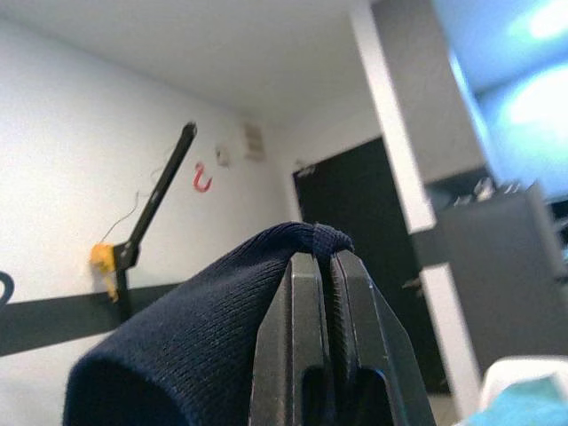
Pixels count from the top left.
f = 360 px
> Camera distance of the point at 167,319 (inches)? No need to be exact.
4 in
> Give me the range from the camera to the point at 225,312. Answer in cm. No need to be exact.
9 cm
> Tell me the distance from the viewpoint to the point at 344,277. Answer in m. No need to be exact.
0.08 m
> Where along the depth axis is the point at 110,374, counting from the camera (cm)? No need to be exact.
9 cm
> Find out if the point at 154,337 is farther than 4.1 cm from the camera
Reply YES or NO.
YES
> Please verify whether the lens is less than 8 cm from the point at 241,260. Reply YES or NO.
NO
